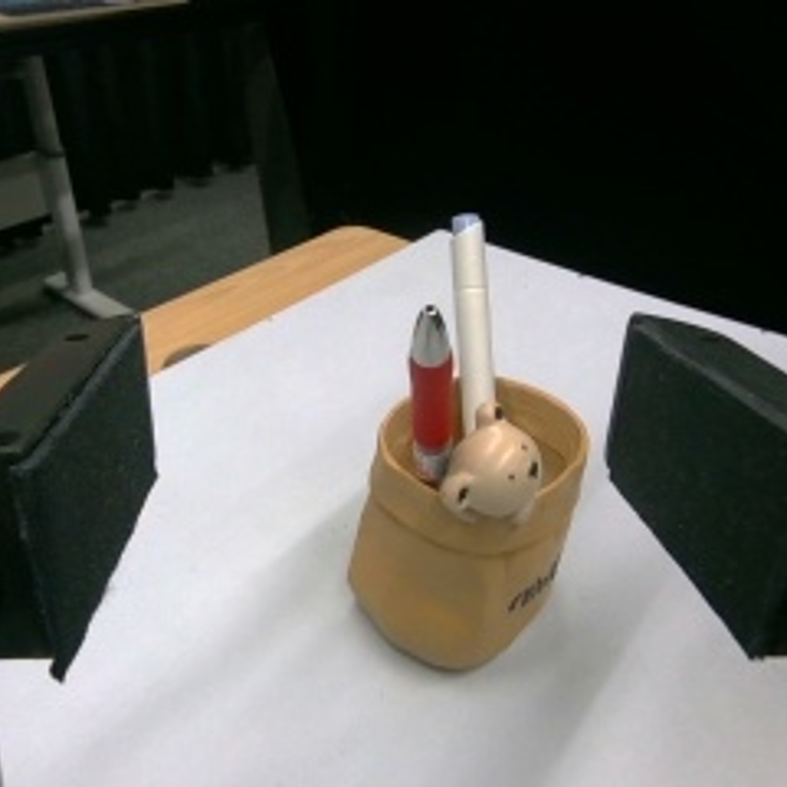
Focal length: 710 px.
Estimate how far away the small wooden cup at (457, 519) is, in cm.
24.1
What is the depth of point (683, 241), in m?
0.885
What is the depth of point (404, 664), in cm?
26.2
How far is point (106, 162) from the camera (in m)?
2.326
